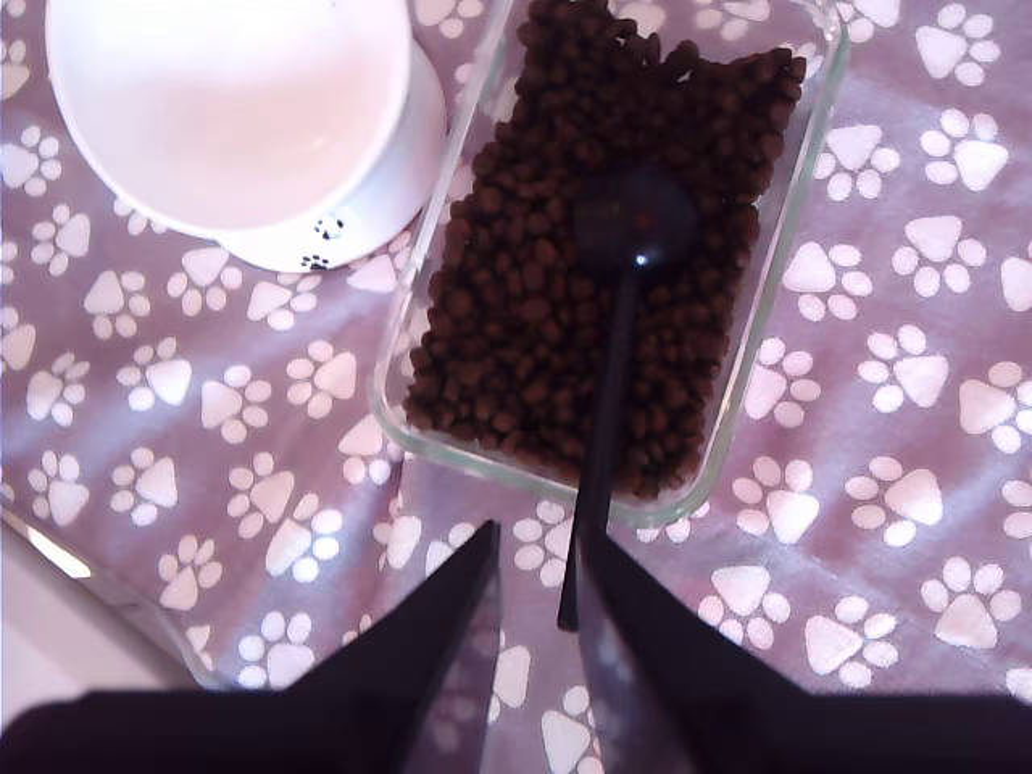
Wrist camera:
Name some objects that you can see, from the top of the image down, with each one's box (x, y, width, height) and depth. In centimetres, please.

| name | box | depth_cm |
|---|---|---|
| white bowl | [47, 0, 364, 237] | 28.9 |
| brown pet food | [405, 0, 401, 498] | 25.1 |
| glass container | [371, 0, 477, 527] | 29.8 |
| black spoon | [558, 166, 142, 466] | 24.0 |

